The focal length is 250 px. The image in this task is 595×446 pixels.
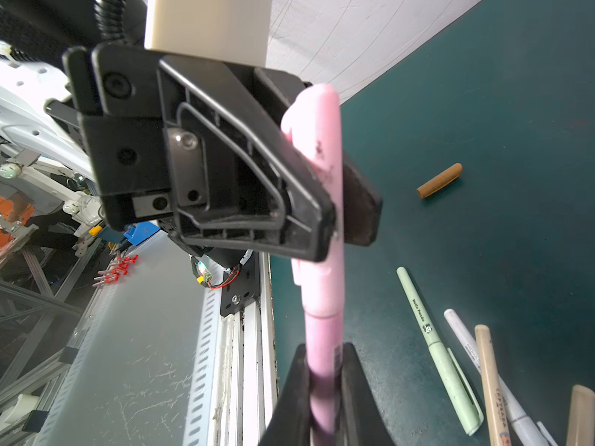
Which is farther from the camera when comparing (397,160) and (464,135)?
(397,160)

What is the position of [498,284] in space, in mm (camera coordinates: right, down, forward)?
(183, 52, 210)

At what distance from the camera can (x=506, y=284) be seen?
206 mm

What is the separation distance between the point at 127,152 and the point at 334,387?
107mm

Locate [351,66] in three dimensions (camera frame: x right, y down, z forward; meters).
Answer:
(0.134, -0.359, 0.591)

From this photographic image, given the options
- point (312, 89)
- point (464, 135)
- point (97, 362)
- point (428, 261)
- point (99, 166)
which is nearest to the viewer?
point (312, 89)

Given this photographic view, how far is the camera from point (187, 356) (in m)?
0.40

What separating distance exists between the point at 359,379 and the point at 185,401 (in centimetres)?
36.8

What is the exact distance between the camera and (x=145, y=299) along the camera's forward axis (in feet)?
1.95

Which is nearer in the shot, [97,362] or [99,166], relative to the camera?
[99,166]

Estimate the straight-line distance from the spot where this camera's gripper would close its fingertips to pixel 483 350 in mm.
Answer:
157

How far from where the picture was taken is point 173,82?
8.8cm

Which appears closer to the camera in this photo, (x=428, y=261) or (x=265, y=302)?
(x=428, y=261)

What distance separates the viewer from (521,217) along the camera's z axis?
0.742ft

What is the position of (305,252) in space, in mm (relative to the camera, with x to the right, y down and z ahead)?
(3, 7, 62)

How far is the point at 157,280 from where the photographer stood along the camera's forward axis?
0.61 meters

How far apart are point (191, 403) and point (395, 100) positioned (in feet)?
1.86

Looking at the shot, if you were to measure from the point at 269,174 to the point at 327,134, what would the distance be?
0.02 m

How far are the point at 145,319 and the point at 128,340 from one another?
43 millimetres

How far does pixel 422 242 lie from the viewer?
0.28 metres

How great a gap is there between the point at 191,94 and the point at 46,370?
811 millimetres

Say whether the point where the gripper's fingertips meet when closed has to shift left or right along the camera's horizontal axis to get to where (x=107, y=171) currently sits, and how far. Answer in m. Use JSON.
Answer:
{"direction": "left", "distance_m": 0.079}

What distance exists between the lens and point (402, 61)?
1.812 feet

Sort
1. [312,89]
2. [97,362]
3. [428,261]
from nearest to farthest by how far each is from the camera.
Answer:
[312,89], [428,261], [97,362]

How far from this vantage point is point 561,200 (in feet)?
0.70

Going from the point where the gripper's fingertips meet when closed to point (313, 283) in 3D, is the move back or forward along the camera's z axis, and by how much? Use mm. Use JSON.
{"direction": "back", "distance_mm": 29}

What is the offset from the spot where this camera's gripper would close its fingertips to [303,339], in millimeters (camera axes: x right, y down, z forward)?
(-1, 81, 206)
